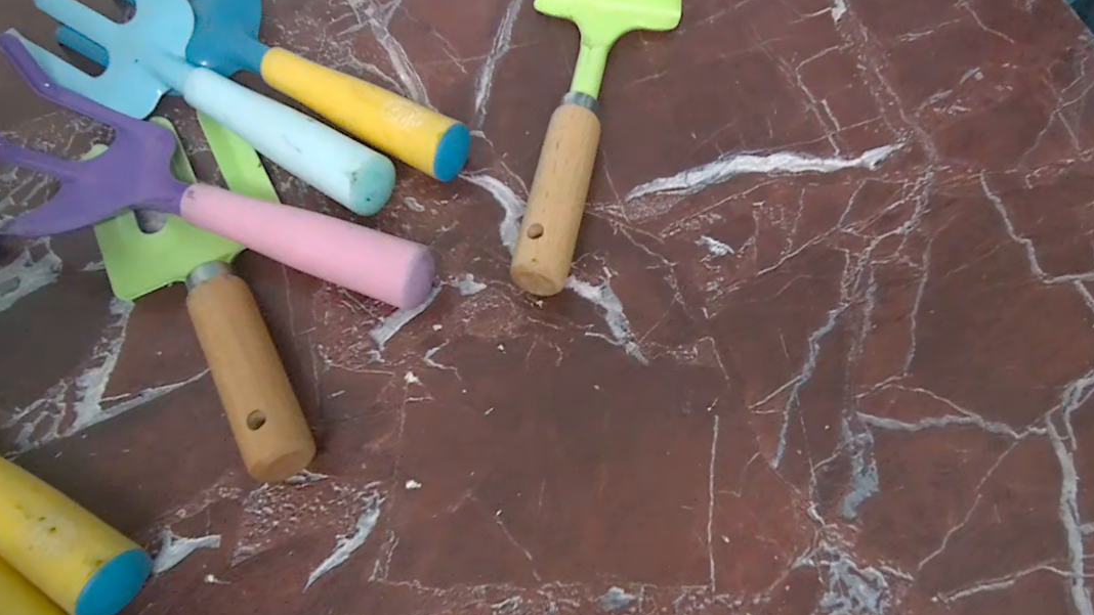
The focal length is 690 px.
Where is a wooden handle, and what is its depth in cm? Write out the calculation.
Pixel: (547, 234)
Edge pixels: (534, 293), (577, 104)
Span in the image = sqrt((577 - 534)^2 + (293 - 104)^2) = 194 px
Actual span ≈ 8.4 cm
Depth = focal length * actual span / span in the image = 690 * 8.4 / 194 = 29.9 cm
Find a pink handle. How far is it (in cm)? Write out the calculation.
Pixel: (349, 255)
Edge pixels: (182, 200), (434, 283)
Span in the image = sqrt((434 - 182)^2 + (283 - 200)^2) = 265 px
Actual span ≈ 11.1 cm
Depth = focal length * actual span / span in the image = 690 * 11.1 / 265 = 28.9 cm
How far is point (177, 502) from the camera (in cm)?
26.0
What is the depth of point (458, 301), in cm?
29.3
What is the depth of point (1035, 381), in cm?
28.1
